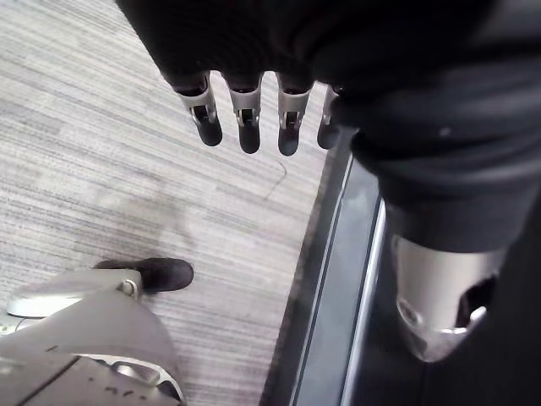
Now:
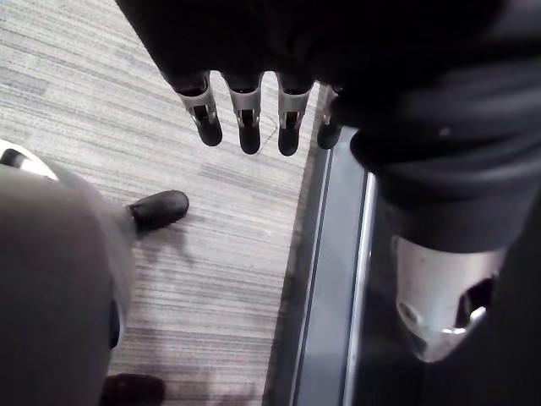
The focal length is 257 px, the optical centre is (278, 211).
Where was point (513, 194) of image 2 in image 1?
on the gripper
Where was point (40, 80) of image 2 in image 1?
[56, 120]
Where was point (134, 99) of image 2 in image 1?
[147, 141]
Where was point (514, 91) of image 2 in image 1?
on the gripper
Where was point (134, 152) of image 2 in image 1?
[142, 195]
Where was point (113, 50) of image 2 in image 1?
[130, 91]
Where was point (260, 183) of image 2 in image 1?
[264, 229]
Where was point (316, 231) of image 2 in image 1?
[316, 291]
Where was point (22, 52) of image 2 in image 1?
[39, 91]
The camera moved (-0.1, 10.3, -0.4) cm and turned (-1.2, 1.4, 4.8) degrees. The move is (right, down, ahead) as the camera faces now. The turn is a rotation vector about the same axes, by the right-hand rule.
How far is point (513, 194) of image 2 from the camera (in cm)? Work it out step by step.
In image 1: it moves with the camera, so can't triangulate
Estimated depth ≈ 6.0 cm
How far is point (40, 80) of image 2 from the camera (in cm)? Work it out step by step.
In image 1: (56, 120)
Lens distortion: small
Corrected for the turn = (56, 120) rotated by (1.2, -1.4, -4.8) degrees = (36, 132)
Parallax in y = 132 - 80 = 52 px
Pixels from centre = 132 - 211 = -79 px
Depth = (focal length × move down - pixels from centre × move ahead) / parallax = (257 × 10.3 - (-79) × (-0.4)) / 52 = (2647.1 - 31.6) / 52 = 2615.5 / 52 = 50.3 cm
